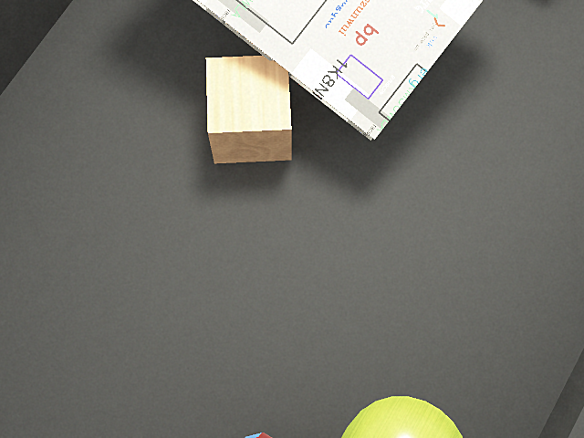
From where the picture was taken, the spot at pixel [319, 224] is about 56.4 cm away.
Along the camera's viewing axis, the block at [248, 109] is 53.4 cm out.
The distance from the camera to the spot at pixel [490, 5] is 60.9 cm.
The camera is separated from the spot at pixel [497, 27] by 60.4 cm.
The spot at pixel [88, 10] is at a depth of 60.8 cm.
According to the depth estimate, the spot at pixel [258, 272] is 55.5 cm from the camera.
